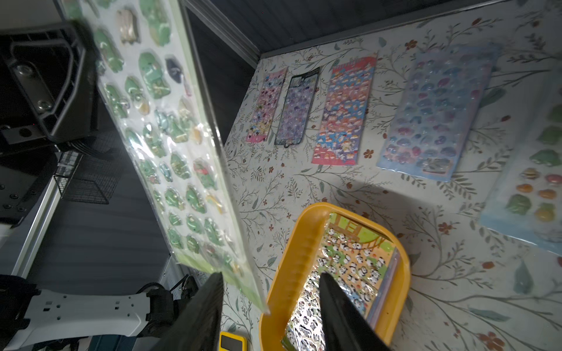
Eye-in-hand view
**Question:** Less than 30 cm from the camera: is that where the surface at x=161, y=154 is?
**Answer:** Yes.

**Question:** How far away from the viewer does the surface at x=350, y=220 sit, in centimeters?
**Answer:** It's roughly 30.4 cm from the lens.

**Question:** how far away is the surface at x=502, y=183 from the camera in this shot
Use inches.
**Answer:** I'd estimate 8.8 in.

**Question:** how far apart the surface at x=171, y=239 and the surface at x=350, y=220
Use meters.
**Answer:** The distance is about 0.251 m.

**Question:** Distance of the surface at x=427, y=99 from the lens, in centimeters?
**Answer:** Roughly 30.1 cm.

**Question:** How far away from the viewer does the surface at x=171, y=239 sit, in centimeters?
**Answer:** It's about 14.8 cm away.

